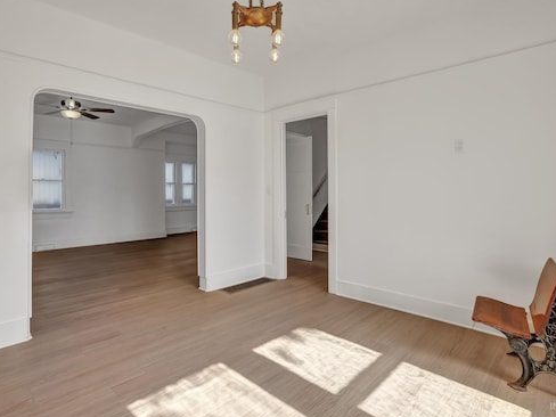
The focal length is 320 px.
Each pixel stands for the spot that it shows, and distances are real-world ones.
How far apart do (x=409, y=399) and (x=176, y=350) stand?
1813mm

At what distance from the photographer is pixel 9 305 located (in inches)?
109

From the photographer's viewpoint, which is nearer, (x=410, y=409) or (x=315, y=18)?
(x=410, y=409)

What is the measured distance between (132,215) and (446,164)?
25.4 feet

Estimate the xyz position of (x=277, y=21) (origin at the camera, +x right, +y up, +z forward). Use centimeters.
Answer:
(-1, 123, 210)

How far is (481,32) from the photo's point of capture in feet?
10.0

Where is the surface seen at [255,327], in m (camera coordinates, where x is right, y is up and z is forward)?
(-0.23, -1.17, 3.23)

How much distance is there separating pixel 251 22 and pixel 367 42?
2.15 meters

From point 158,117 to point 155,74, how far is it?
362cm

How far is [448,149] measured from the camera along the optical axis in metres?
3.30

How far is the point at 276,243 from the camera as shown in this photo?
196 inches

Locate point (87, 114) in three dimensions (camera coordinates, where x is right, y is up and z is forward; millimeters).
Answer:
(-3368, 1658, 5551)

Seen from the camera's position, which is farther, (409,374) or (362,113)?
(362,113)

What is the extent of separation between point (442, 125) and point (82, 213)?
307 inches

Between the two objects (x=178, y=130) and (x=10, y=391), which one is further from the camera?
(x=178, y=130)

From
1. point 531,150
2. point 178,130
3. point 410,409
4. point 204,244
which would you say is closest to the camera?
point 410,409

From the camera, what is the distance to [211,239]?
14.4 feet

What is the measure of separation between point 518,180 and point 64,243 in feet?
27.8

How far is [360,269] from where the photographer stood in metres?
4.03

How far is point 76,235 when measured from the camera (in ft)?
25.0

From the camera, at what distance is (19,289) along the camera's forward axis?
2.83 m

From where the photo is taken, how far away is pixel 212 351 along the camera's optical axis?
2.74 m

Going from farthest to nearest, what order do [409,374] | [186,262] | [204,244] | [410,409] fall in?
[186,262], [204,244], [409,374], [410,409]
